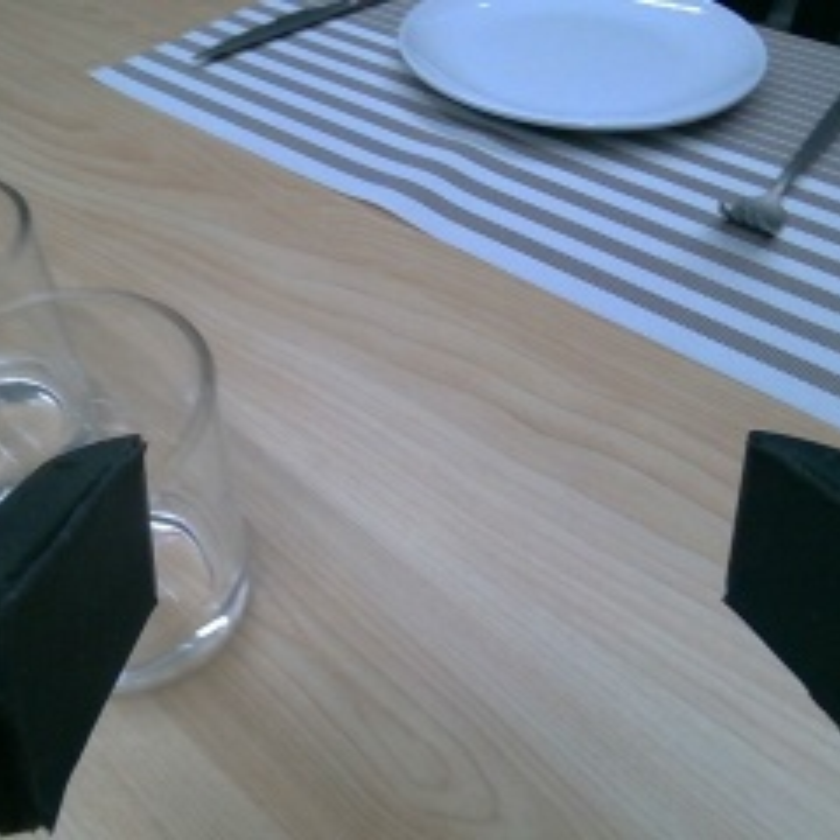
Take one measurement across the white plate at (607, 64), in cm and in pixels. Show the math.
Actual span ≈ 19.0 cm
Edges: (411, 64), (764, 64)
Span in the image = 764 - 411 = 353 px
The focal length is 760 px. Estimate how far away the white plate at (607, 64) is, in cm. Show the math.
Distance = focal length × actual span / span in the image = 760 × 19.0 / 353 = 40.9 cm
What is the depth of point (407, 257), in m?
0.326
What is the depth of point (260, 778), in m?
0.189
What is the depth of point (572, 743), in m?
0.194
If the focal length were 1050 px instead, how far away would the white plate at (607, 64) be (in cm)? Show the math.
Distance = focal length × actual span / span in the image = 1050 × 19.0 / 353 = 56.5 cm
